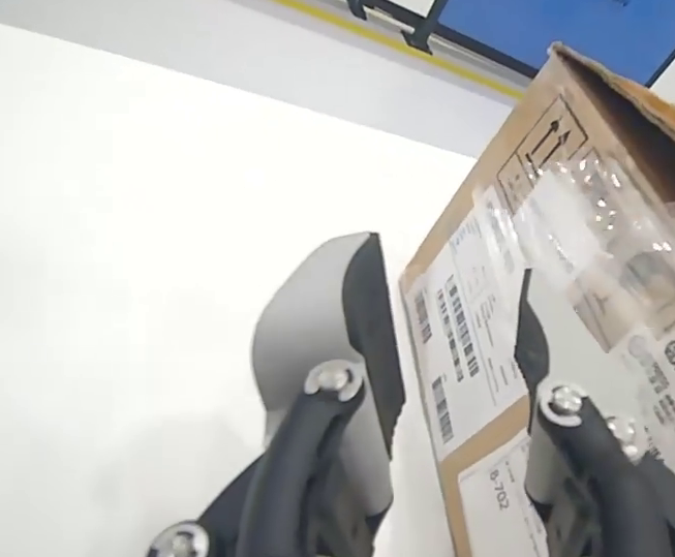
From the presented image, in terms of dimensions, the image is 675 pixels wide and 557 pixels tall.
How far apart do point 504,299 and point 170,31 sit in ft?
5.423

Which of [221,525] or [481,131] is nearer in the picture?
[221,525]

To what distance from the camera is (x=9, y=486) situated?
183 mm

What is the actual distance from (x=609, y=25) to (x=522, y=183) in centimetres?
275.2

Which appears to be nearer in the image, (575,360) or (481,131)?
(575,360)

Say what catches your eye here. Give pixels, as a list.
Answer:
- clear tape (608, 229)

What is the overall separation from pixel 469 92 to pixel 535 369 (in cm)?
237.0

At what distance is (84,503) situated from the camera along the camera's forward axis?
0.610 feet

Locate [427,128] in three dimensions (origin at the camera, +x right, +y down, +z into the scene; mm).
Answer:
(330, -563, 1823)

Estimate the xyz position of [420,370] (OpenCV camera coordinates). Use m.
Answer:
(0.043, 0.049, 0.261)

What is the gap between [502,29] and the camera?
228.4 cm

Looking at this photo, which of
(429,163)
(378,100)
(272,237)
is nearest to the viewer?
(272,237)

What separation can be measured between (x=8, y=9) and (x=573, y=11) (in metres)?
2.218

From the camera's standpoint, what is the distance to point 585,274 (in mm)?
161

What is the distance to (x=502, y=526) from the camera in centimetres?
18.2

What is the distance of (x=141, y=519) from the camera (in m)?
0.188

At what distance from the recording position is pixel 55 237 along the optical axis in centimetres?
24.9

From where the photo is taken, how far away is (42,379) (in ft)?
0.684
